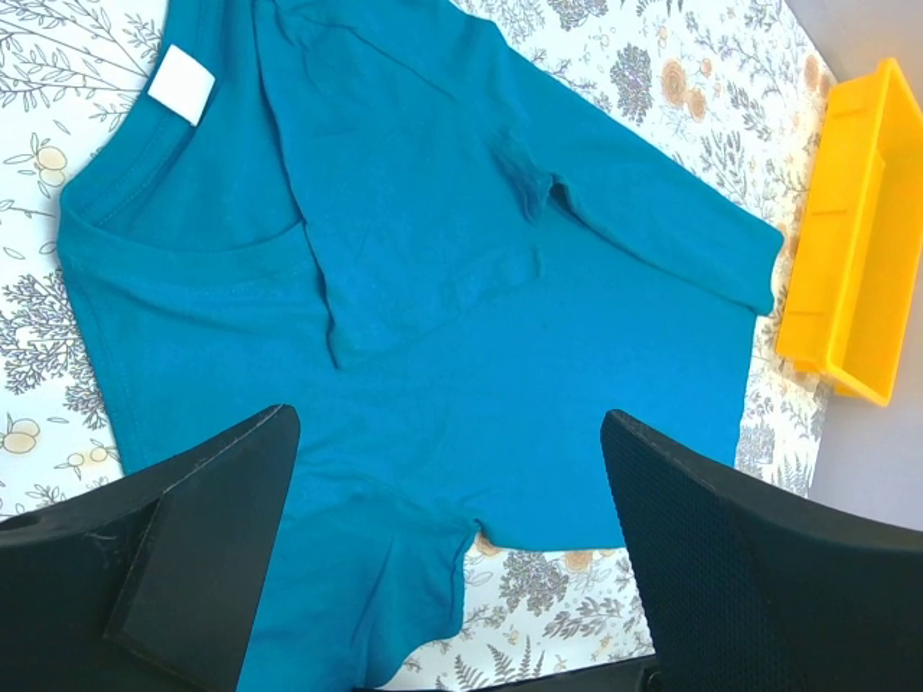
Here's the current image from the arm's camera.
[INFO] finger-to-white label at (180, 85) gap (mm): 213
[INFO] the teal cloth at (398, 238) lateral offset relative to the gripper (mm; use signs: + is right): -30
[INFO] the teal cloth at (398, 238) forward distance from tips along the gripper's pointing direction (mm): 183
